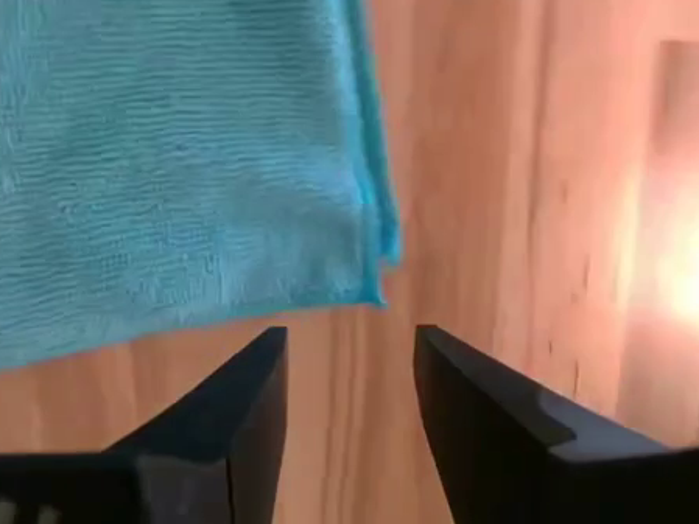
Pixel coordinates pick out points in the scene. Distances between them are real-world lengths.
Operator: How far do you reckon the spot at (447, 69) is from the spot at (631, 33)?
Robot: 2.8 inches
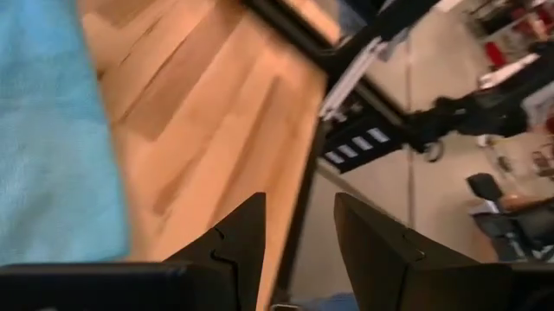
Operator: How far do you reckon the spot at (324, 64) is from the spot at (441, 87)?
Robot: 143.8 inches
